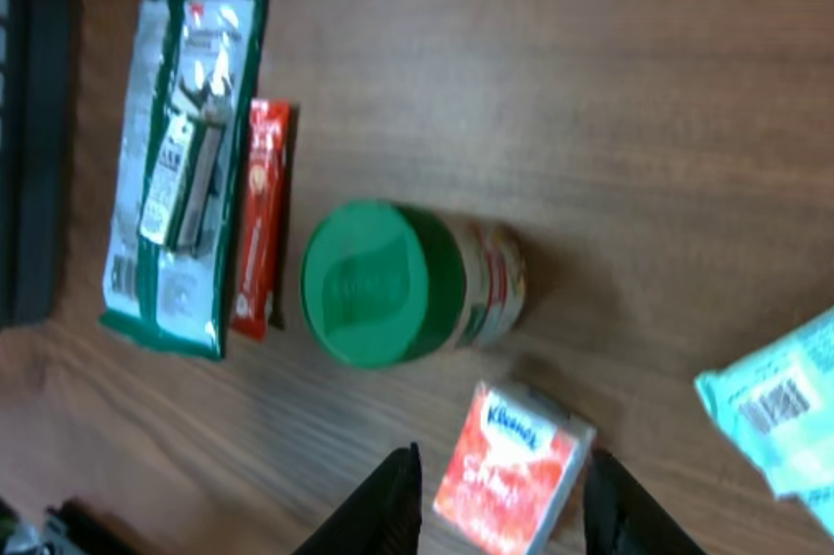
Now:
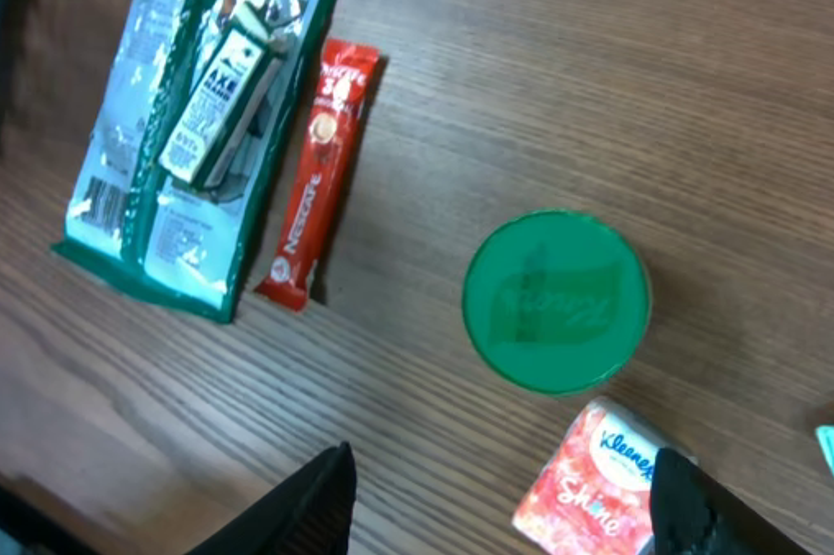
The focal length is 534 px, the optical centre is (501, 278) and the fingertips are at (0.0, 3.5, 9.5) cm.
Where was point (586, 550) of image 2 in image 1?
[493, 526]
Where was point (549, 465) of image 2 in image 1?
[456, 447]
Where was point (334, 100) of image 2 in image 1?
[262, 152]
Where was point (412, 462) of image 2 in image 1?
[364, 462]
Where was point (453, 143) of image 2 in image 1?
[356, 167]
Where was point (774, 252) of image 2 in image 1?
[632, 205]
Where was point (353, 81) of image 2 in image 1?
[273, 132]
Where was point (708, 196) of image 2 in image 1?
[564, 164]
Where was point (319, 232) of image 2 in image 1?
[267, 267]
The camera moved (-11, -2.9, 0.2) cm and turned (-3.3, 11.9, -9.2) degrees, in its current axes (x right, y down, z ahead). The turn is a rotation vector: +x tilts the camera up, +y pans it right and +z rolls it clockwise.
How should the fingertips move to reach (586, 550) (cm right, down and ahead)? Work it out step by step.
Same point in image 1: (493, 526)
Lens distortion: small
Corrected for the turn = (493, 526) rotated by (3.3, -11.9, 9.2) degrees = (344, 483)
Shift in x = 344 − 586 = -242 px
Pixels from centre = 344 − 501 = -157 px
Depth = (focal length × move right − pixels from centre × move ahead) ÷ shift = (534 × (-11) − (-157) × 0.2) ÷ (-242) = (-5874 − (-31.4)) ÷ (-242) = -5842.6 ÷ (-242) = 24.1 cm
Right of the camera = (x − centre x) × depth ÷ focal length = (586 − 501) × 24.1 ÷ 534 = 3.8 cm
Down from the camera = (y − centre y) × depth ÷ focal length = (550 − 278) × 24.1 ÷ 534 = 12.3 cm
Offset = (right, down, depth) − fingertips = (3.8, 12.3, 24.1) − (0.0, 3.5, 9.5) = (3.8, 8.8, 14.6) cm
Between the fingers? no
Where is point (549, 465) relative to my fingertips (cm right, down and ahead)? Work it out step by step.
Same point in image 1: (456, 447)
Lens distortion: small
Corrected for the turn = (456, 447) rotated by (3.3, -11.9, 9.2) degrees = (317, 402)
Shift in x = 317 − 549 = -232 px
Pixels from centre = 317 − 501 = -184 px
Depth = (focal length × move right − pixels from centre × move ahead) ÷ shift = (534 × (-11) − (-184) × 0.2) ÷ (-232) = (-5874 − (-36.8)) ÷ (-232) = -5837.2 ÷ (-232) = 25.2 cm
Right of the camera = (x − centre x) × depth ÷ focal length = (549 − 501) × 25.2 ÷ 534 = 2.3 cm
Down from the camera = (y − centre y) × depth ÷ focal length = (465 − 278) × 25.2 ÷ 534 = 8.8 cm
Offset = (right, down, depth) − fingertips = (2.3, 8.8, 25.2) − (0.0, 3.5, 9.5) = (2.3, 5.3, 15.7) cm
Between the fingers? no
